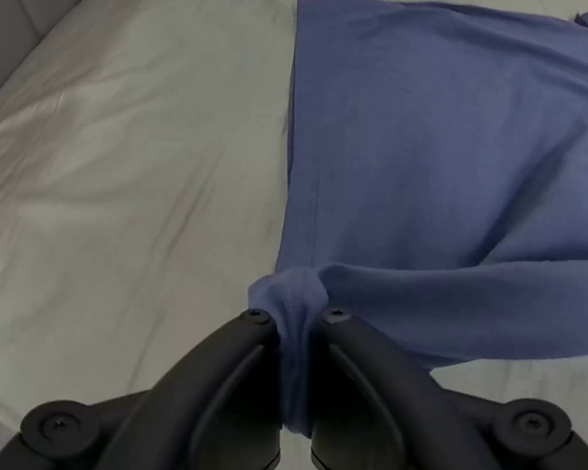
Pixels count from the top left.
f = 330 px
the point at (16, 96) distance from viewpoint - 31.4 cm.
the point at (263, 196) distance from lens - 22.8 cm.
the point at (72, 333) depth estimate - 19.3 cm.
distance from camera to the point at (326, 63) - 27.2 cm.
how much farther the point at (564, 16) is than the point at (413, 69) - 5.8 cm.
